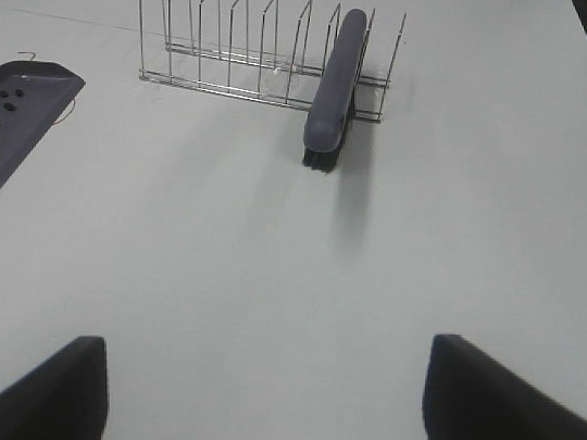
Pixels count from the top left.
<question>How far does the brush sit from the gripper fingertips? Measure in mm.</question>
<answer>That's about 394 millimeters.</answer>
